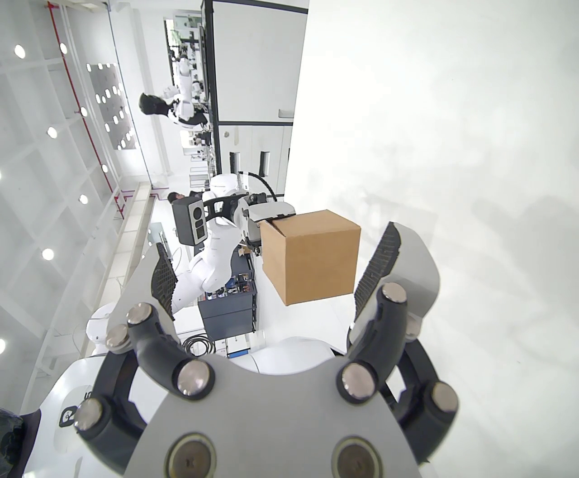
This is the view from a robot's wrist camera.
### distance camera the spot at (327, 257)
The spot at (327, 257) sits about 22 centimeters away.

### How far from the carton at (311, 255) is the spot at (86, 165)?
~654 centimeters

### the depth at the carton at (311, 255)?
Somewhere near 21 centimeters.

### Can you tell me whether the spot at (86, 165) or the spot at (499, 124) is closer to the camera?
Closer: the spot at (499, 124)

